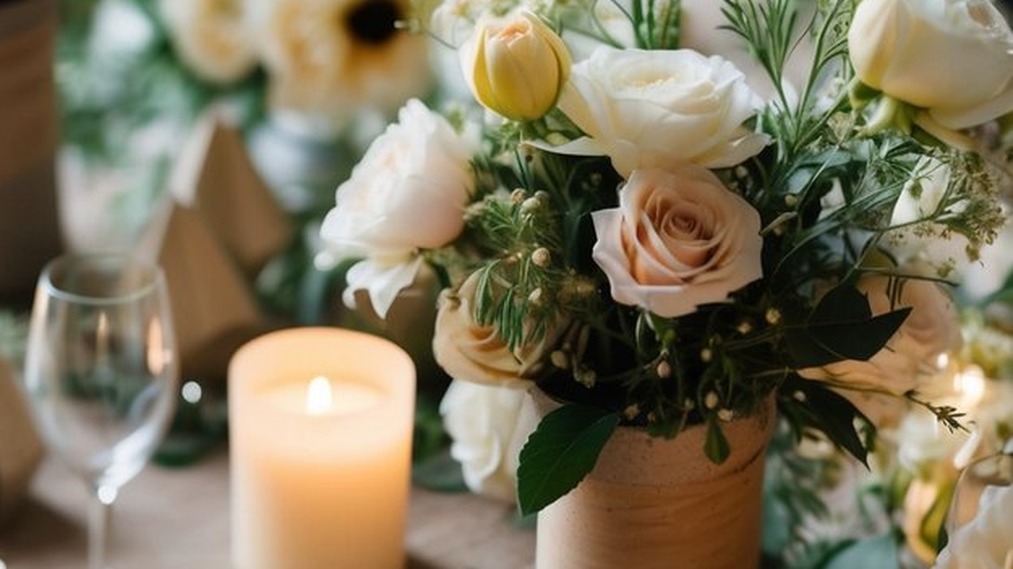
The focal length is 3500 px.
(1) Compute the depth of the empty wine glass at (104,430) in camera coordinates.
Solution: 1.4m.
